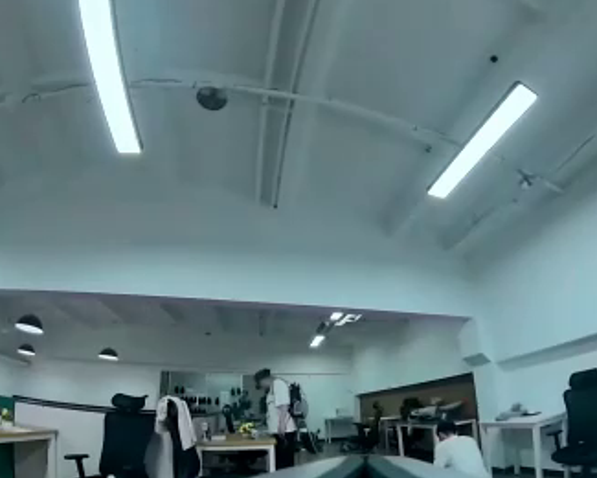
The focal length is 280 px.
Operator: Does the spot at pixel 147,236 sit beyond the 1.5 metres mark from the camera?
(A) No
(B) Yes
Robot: B
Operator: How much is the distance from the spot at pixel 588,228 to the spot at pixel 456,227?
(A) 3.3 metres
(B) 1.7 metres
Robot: B
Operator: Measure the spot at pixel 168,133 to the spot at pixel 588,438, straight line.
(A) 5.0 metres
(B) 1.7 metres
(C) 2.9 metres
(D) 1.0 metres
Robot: A
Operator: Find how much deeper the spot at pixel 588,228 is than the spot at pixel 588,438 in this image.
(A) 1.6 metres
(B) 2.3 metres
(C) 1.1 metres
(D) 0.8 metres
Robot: D
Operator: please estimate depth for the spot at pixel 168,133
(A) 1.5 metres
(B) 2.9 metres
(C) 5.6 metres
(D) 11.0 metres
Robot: B
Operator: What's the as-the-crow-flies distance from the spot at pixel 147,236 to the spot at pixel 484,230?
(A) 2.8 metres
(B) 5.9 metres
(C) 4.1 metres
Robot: C
